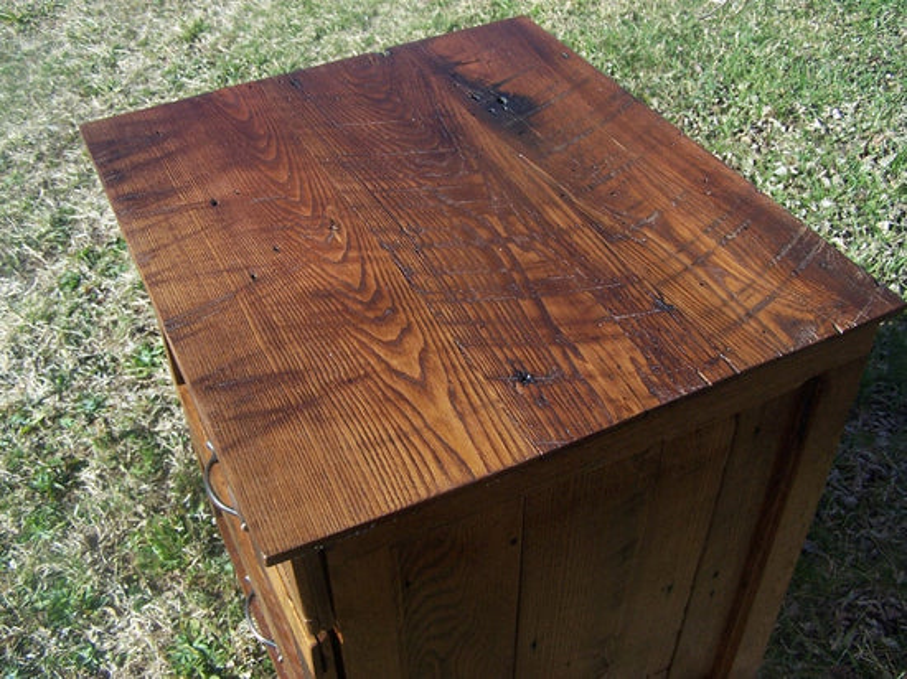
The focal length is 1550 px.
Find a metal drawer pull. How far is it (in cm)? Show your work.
Pixel: (211, 488)
Edge pixels: (205, 444), (243, 529)
Size in the image = sqrt((243 - 205)**2 + (529 - 444)**2) = 93 px
Physical size ~ 8.5 cm
Depth = focal length * physical size / size in the image = 1550 * 8.5 / 93 = 141.7 cm
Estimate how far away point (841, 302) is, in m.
1.227
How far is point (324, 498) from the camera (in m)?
1.095
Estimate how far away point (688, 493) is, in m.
1.290
